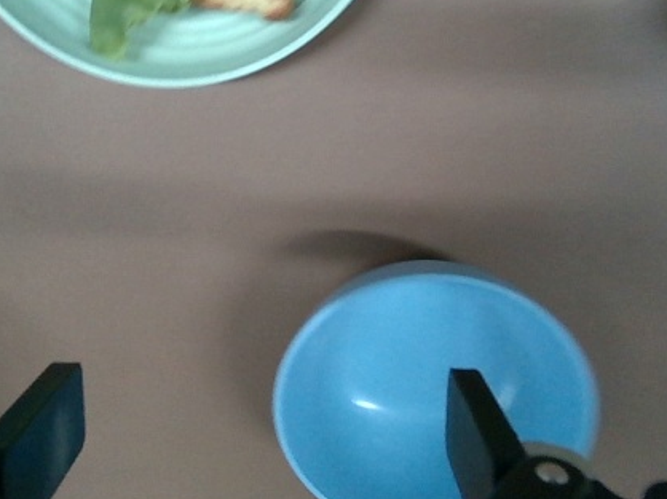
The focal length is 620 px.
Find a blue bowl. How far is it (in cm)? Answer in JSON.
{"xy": [358, 400], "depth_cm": 31.5}
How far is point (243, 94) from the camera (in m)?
0.289
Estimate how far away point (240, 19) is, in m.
0.270
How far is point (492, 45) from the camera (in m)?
0.272
